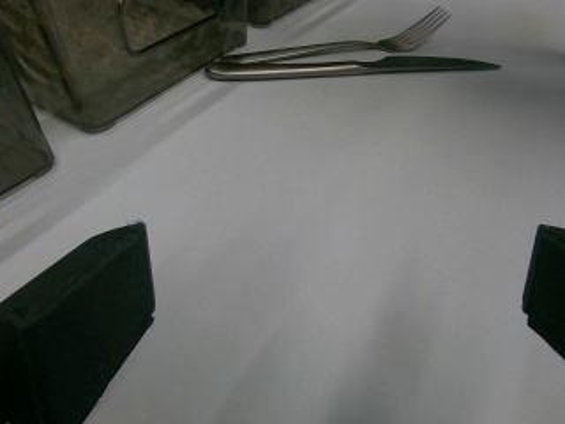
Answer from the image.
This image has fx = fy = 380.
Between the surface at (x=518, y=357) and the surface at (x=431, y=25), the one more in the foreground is the surface at (x=518, y=357).
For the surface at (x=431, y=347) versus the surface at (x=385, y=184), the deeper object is the surface at (x=385, y=184).
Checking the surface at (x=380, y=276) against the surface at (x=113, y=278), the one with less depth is the surface at (x=113, y=278).
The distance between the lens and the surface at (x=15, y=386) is 2 inches.
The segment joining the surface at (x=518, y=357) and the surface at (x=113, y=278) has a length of 6 inches.
